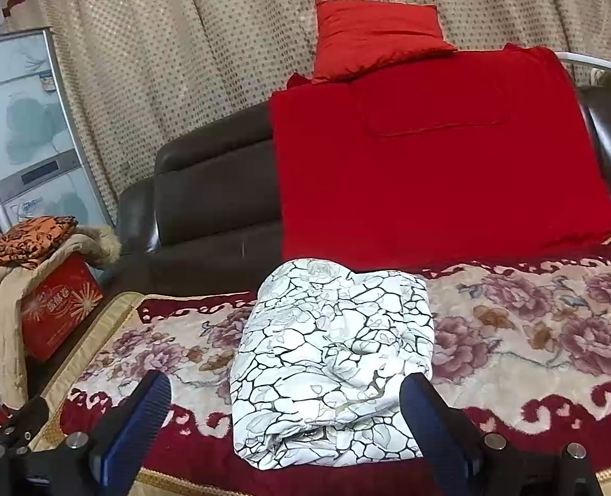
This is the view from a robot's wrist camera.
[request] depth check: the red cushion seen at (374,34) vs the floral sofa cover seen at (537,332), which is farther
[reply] red cushion
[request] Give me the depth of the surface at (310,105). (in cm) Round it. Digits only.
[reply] 85
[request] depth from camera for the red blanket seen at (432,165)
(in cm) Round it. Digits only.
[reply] 72
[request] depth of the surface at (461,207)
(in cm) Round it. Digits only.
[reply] 69
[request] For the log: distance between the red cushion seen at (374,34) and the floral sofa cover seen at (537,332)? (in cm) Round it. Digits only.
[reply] 88
